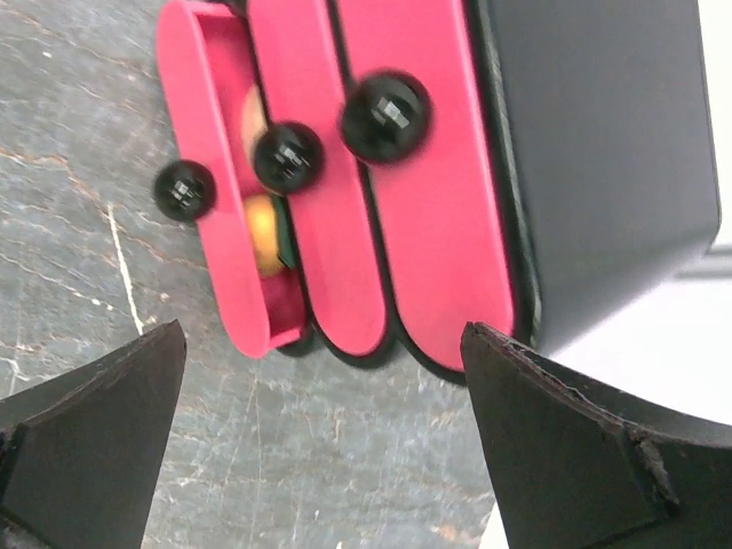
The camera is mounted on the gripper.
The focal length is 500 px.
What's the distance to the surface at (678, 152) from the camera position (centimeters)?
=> 24.2 cm
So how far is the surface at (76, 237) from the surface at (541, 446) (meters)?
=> 0.227 m
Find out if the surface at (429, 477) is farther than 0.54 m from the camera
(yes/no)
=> no
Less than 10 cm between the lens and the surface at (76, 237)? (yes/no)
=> no
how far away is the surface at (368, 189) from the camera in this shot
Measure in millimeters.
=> 198 mm
